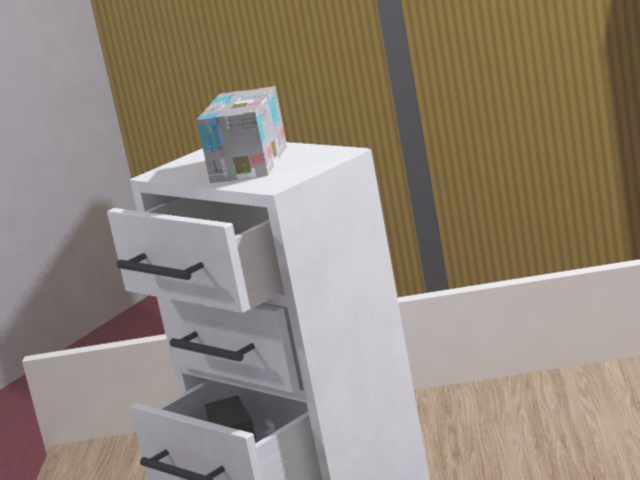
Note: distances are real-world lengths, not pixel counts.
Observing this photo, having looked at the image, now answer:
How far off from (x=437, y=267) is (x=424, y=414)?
92.6 cm

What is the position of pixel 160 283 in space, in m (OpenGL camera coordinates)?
(-0.189, -0.052, -1.828)

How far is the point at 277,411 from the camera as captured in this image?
1.987m

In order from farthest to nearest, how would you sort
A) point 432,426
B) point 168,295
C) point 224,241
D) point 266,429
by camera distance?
1. point 432,426
2. point 266,429
3. point 168,295
4. point 224,241

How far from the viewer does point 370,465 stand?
6.186ft

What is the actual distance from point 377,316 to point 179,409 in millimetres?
289

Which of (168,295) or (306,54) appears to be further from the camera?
(306,54)

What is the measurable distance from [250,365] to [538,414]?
22.16 inches

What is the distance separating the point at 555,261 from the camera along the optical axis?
4.684 metres

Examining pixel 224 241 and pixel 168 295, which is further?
pixel 168 295

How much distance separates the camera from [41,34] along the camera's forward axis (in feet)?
16.728

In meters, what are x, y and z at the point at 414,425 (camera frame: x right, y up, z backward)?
(0.119, -0.234, -1.938)

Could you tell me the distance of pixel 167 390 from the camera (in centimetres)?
240.1

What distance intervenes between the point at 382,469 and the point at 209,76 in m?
3.368

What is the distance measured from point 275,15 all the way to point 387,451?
3.160 metres

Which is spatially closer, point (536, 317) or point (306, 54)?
point (536, 317)

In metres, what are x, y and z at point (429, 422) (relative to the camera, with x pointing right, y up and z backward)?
(0.161, -0.269, -2.269)

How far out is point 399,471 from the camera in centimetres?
192.6

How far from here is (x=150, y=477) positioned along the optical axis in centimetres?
193.2

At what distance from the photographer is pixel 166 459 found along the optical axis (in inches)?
74.48

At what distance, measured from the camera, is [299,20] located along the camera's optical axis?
486.0 cm

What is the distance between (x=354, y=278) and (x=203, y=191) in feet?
0.679

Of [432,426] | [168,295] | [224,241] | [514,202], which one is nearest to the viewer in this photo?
[224,241]
